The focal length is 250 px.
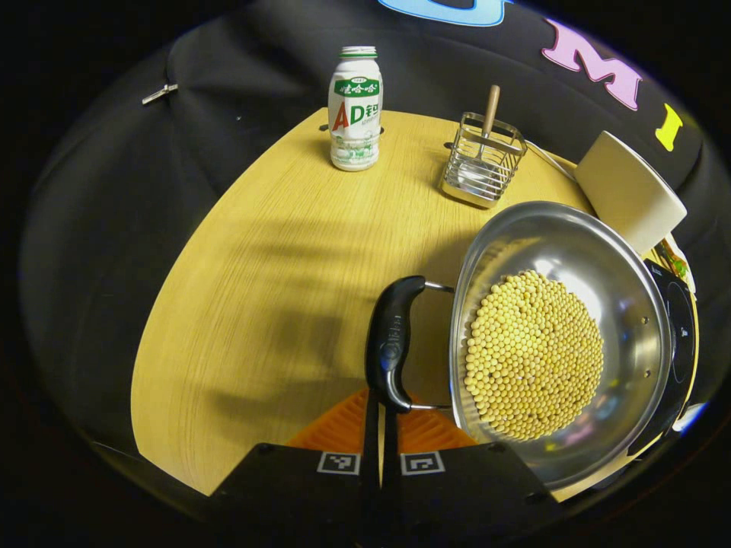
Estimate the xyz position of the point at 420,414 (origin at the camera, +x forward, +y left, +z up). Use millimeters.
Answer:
(103, -26, -80)

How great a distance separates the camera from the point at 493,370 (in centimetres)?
16.5

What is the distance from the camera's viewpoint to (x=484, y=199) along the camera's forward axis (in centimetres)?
24.7

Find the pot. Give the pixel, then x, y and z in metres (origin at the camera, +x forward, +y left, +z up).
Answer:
[564,335], at (0.177, -0.195, -0.068)

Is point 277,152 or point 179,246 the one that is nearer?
point 277,152

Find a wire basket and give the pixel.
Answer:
[484,160]

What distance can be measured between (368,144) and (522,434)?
1.218 feet

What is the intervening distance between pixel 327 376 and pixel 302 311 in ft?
0.20

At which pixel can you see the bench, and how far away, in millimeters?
(260, 289), 200 millimeters

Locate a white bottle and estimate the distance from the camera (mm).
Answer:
(355, 106), 202 mm

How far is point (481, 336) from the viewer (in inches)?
7.10

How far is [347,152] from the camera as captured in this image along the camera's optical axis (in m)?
0.26

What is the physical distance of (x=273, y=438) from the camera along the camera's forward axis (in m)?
0.13

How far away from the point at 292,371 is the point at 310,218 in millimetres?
165

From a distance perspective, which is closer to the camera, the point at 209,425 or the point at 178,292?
the point at 209,425

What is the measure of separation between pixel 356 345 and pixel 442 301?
0.08 m

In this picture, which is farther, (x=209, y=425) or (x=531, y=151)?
(x=531, y=151)

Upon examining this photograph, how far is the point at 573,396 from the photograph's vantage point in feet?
0.45

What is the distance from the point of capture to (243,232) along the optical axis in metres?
0.23

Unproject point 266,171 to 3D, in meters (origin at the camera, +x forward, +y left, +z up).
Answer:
(0.290, 0.137, 0.158)

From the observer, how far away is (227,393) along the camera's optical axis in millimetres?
150
